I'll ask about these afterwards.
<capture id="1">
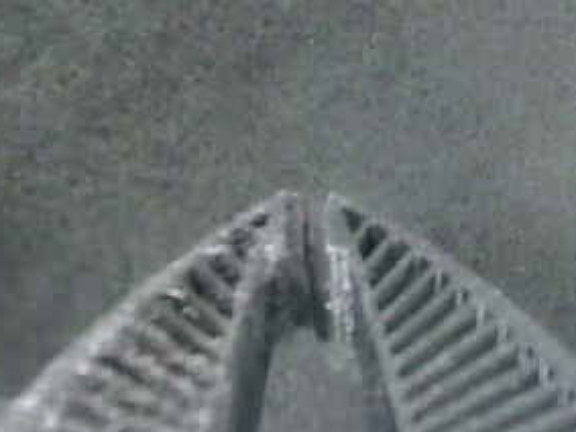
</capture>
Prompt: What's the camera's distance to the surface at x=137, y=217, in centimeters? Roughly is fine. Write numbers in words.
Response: seventeen centimetres

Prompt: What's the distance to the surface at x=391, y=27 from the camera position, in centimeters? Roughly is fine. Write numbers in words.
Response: eighteen centimetres

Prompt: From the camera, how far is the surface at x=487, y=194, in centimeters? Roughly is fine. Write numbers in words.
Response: eighteen centimetres

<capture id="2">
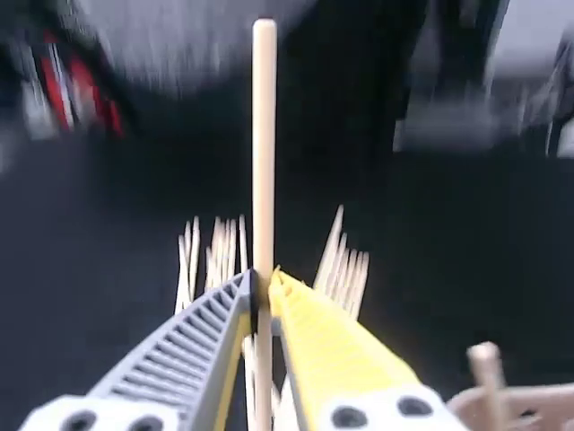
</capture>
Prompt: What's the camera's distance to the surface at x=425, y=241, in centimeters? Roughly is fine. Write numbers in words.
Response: thirty-eight centimetres

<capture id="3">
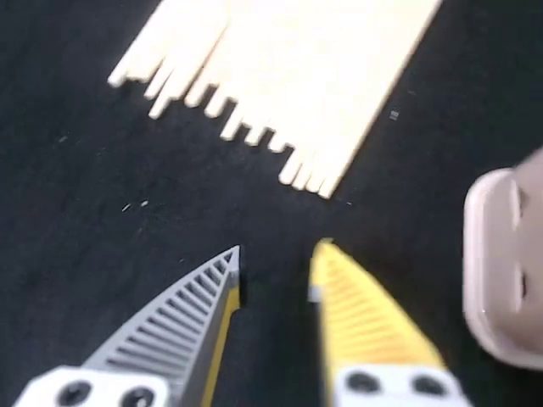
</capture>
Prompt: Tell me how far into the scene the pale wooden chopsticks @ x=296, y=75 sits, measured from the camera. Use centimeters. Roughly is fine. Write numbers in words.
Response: seventeen centimetres

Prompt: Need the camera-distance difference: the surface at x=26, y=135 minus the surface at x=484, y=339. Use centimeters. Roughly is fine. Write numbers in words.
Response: four centimetres

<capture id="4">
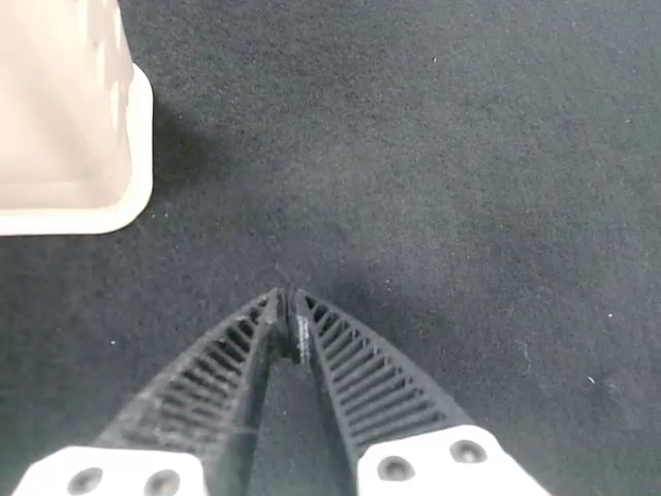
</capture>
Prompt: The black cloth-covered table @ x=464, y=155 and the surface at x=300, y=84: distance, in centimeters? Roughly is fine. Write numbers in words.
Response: seven centimetres

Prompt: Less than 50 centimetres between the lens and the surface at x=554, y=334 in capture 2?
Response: yes

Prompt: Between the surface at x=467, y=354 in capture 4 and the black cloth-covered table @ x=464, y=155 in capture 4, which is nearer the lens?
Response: the surface at x=467, y=354 in capture 4

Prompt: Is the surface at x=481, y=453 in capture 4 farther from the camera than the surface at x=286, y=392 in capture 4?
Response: no

